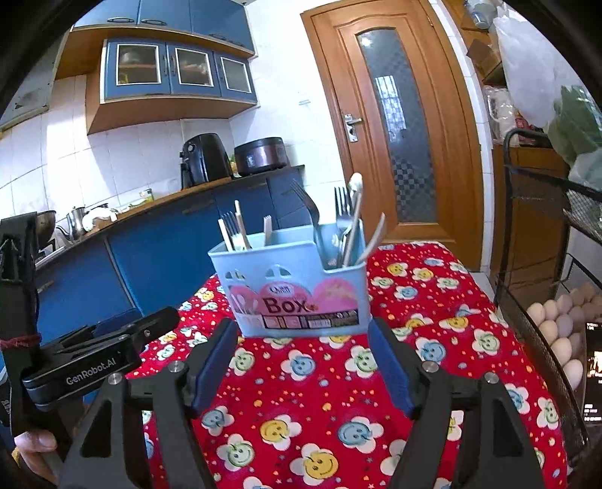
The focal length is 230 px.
true distance the point at (380, 134) to the point at (244, 349) = 1331 millimeters.
distance from camera to the point at (460, 380) = 63 millimeters.
the point at (257, 344) vs the point at (366, 352) closest = The point at (366, 352).
